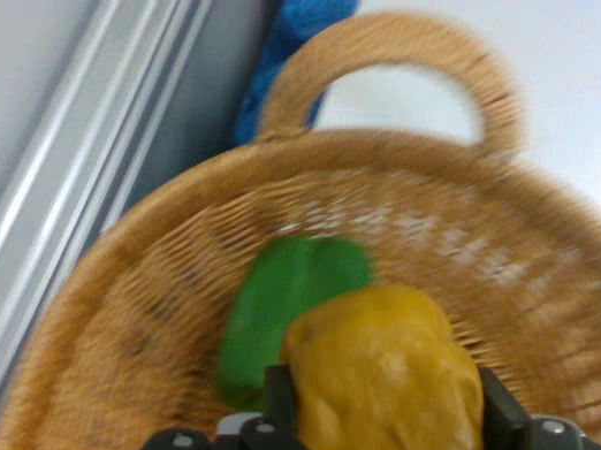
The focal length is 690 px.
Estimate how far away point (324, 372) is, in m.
0.159
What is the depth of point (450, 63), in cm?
28.3
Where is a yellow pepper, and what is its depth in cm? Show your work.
Position in the image: (389, 390)
Endpoints: (298, 405), (481, 392)
Apparent size = sqrt((481 - 298)^2 + (405 - 392)^2) = 183 px
Physical size: about 4.0 cm
Distance from the camera = focal length * physical size / apparent size = 690 * 4.0 / 183 = 15.1 cm
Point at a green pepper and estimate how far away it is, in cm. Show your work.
Position in the image: (299, 271)
Endpoints: (216, 380), (341, 238)
Apparent size = sqrt((341 - 216)^2 + (380 - 238)^2) = 189 px
Physical size: about 8.4 cm
Distance from the camera = focal length * physical size / apparent size = 690 * 8.4 / 189 = 30.7 cm
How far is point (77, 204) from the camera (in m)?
0.468
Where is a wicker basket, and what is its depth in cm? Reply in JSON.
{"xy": [530, 275], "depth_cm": 31.3}
